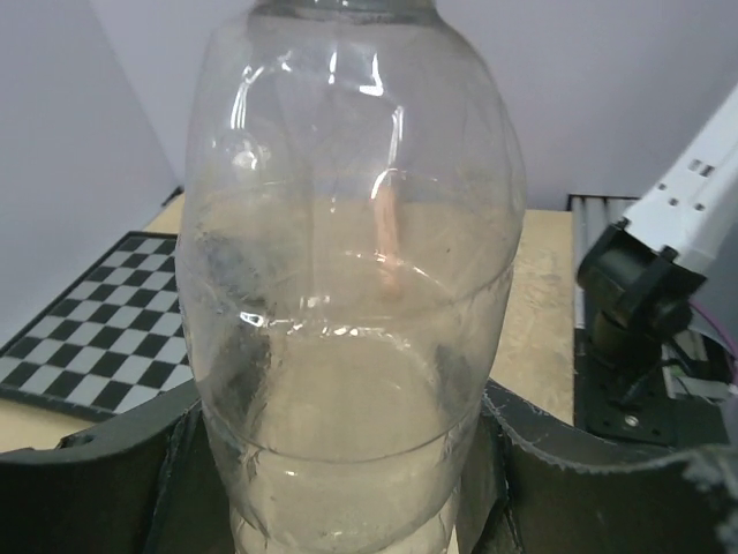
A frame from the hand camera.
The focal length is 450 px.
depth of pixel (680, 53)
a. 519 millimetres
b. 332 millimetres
a.
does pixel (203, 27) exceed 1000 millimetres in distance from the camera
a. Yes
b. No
b.
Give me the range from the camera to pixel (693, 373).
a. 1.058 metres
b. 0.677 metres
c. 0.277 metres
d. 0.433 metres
d.
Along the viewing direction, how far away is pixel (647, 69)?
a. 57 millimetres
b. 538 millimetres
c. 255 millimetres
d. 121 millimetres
b.
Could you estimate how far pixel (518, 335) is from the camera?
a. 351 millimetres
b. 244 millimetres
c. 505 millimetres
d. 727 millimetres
c.
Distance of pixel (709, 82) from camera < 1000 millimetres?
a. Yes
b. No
a.
